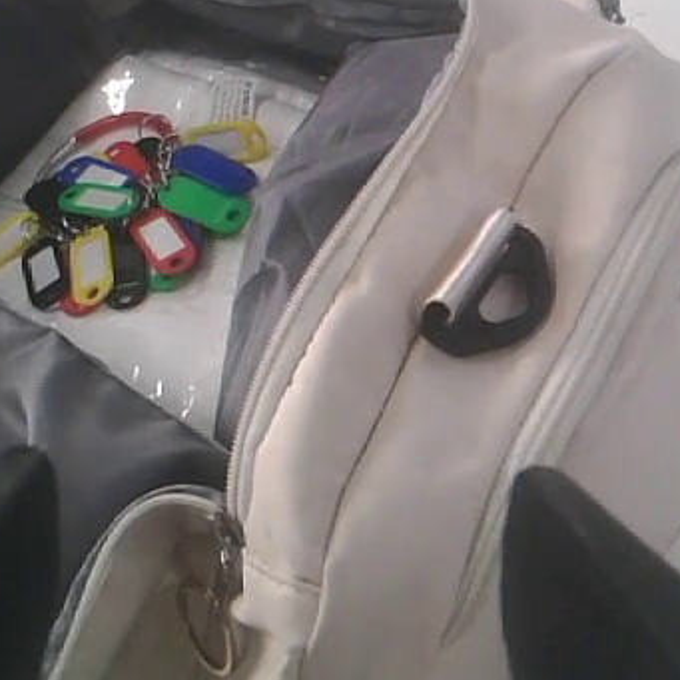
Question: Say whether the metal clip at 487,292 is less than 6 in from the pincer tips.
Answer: No.

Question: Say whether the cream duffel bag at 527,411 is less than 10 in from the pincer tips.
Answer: Yes.

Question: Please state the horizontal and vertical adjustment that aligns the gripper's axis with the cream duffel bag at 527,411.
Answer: Right by 2.8 in; down by 2.4 in.

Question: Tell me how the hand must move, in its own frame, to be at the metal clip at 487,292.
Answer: Right by 2.5 in; down by 1.4 in; forward by 6.7 in.

